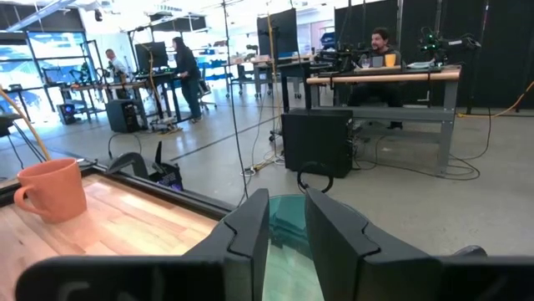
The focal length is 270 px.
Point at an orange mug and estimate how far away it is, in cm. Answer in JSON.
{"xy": [51, 179], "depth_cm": 45.8}
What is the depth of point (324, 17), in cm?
447.7
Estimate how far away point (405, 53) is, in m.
2.906
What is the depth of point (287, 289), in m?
0.309
